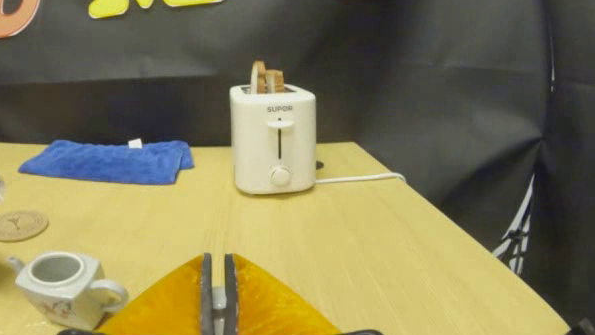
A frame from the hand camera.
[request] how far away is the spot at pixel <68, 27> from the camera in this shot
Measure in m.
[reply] It's roughly 0.546 meters from the lens.
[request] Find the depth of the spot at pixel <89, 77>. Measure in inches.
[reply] Looks like 23.2 inches.
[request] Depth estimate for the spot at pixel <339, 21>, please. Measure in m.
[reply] I'd estimate 0.569 meters.
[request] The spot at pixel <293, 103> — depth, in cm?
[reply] It's about 42.4 centimeters away.
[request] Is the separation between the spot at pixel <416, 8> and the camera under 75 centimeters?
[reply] Yep
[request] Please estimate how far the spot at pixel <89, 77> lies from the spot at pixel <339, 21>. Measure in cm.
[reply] Close to 57.6 centimeters.
